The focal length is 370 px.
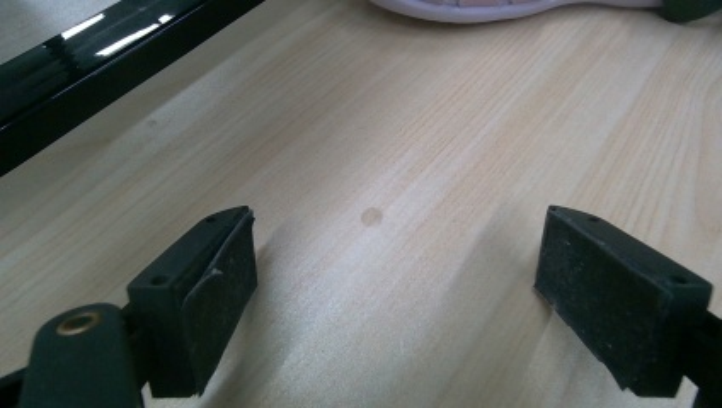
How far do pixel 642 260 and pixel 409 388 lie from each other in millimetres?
57

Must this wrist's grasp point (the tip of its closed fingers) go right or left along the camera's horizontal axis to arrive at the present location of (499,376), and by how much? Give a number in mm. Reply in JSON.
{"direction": "right", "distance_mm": 24}

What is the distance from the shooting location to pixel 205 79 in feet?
0.457

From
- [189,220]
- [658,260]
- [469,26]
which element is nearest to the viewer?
[658,260]

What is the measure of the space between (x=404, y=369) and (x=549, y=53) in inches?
5.24

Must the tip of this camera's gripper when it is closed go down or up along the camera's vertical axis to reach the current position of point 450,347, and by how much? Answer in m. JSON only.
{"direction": "down", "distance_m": 0.030}

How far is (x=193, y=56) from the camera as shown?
0.145 metres

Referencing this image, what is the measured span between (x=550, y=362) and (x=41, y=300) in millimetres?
135

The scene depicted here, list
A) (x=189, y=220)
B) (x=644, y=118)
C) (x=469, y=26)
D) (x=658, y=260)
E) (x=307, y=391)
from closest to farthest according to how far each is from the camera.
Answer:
(x=658, y=260)
(x=307, y=391)
(x=189, y=220)
(x=644, y=118)
(x=469, y=26)

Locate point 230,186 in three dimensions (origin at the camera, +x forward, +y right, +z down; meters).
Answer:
(0.117, -0.041, -0.005)

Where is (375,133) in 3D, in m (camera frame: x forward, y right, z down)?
(0.127, 0.005, -0.024)

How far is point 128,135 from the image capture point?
4.96 inches

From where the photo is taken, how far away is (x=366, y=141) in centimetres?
12.5

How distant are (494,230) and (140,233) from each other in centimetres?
10.5

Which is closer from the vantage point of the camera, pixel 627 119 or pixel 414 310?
pixel 414 310

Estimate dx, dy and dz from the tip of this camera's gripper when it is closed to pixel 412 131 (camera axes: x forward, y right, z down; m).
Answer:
(0.015, 0.008, -0.031)

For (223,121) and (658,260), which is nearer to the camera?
(658,260)

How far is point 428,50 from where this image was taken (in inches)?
5.80

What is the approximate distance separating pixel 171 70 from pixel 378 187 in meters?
0.094

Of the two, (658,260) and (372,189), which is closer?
(658,260)

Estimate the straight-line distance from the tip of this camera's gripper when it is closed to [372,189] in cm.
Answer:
1.3

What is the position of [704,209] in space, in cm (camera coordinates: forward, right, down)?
(11.3, 10.7, 0.2)

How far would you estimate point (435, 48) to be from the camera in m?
0.148

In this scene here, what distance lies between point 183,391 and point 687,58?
0.666ft

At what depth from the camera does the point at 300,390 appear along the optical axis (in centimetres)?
8.9

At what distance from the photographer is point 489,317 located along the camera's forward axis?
9.8 cm

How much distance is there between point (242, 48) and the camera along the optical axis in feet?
0.483
